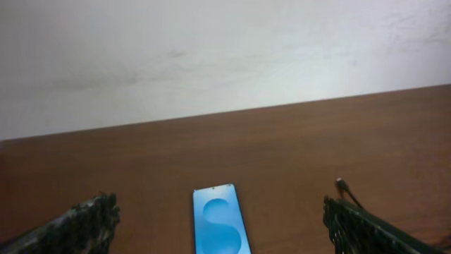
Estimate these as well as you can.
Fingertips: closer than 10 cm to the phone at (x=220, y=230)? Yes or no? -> no
